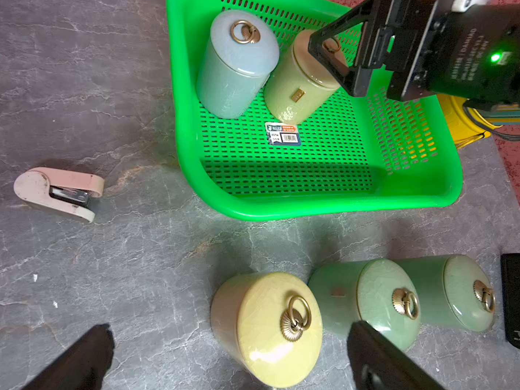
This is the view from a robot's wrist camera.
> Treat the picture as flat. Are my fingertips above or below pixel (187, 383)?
In the picture, the fingertips are above pixel (187, 383).
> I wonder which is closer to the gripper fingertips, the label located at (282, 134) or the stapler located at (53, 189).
It's the stapler.
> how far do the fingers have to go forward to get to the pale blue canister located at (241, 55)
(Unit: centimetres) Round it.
Close to 22 cm.
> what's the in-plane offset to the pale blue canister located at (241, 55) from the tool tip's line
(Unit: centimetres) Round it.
You'd go 1 cm to the right and 9 cm up.
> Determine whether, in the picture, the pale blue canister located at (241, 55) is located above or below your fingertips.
In the picture, the pale blue canister located at (241, 55) is above the fingertips.
